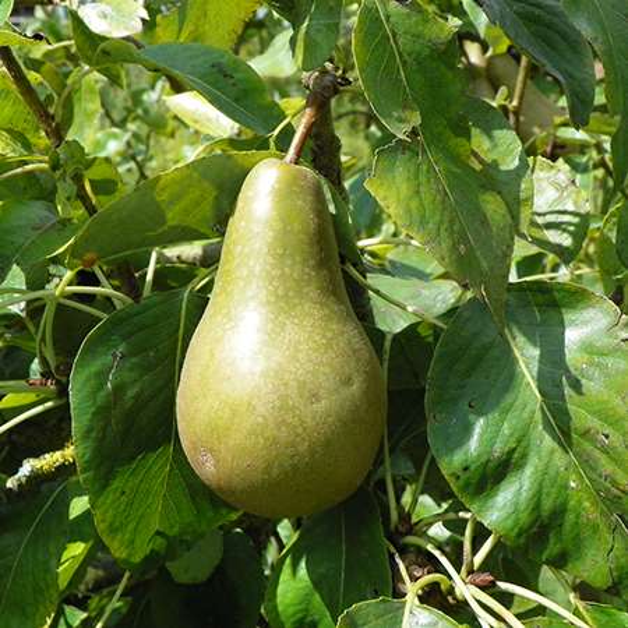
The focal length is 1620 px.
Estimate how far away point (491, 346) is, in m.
0.536
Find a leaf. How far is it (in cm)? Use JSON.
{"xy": [137, 430], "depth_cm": 54.0}
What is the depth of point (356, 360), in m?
0.507
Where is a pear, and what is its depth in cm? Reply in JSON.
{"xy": [281, 360], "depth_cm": 49.5}
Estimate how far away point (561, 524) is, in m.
0.513
